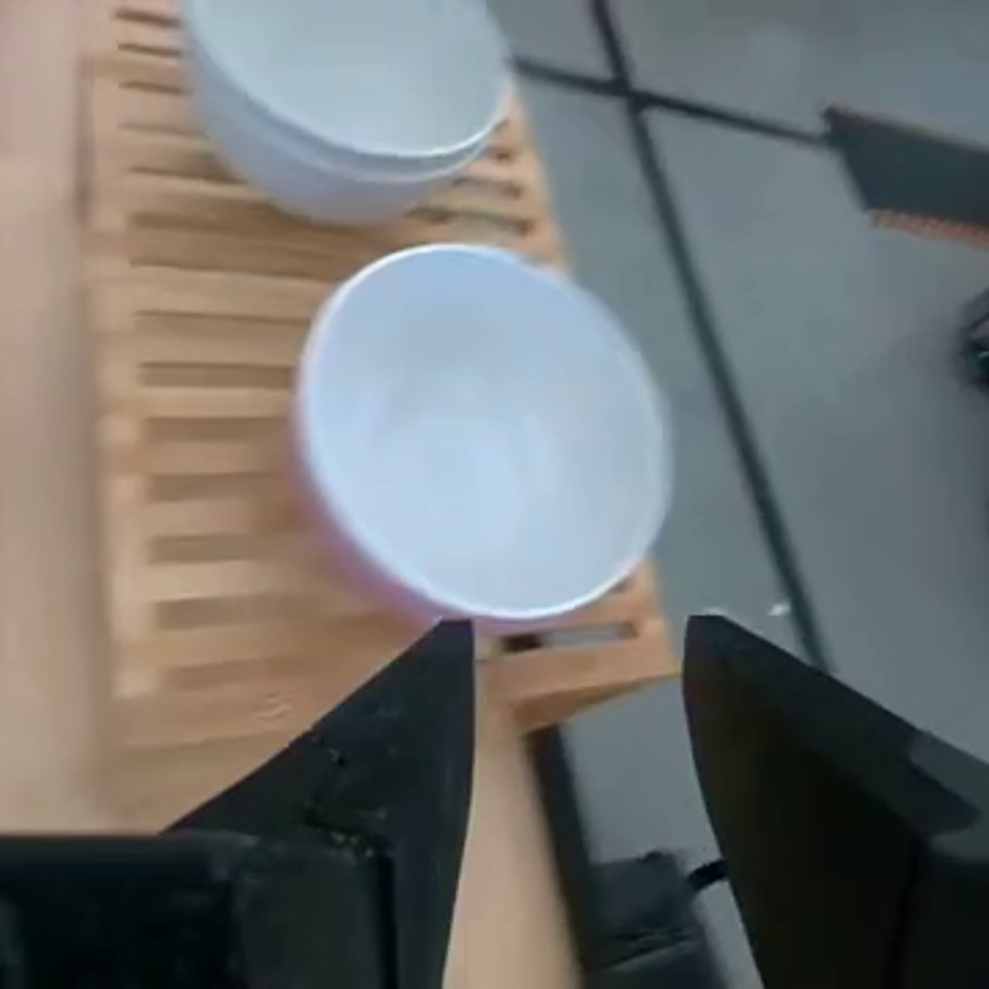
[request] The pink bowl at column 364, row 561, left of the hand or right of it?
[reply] From what I can see, left.
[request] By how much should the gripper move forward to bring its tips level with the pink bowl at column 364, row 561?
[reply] 17.9 cm forward.
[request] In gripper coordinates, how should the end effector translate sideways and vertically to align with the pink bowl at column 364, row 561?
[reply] It's 5.4 cm left and 7.0 cm down.
